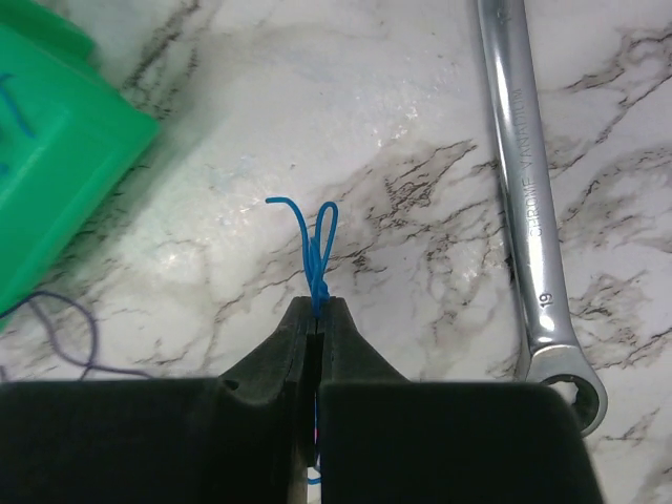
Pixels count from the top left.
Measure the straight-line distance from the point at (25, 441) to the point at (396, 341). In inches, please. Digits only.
6.4
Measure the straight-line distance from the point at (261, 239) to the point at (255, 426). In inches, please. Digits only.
5.5
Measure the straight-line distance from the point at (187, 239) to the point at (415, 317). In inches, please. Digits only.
4.2
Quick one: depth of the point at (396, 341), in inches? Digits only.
7.2
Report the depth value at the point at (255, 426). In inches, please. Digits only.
1.8
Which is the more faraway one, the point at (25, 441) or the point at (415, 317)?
point at (415, 317)
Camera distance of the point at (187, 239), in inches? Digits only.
7.3
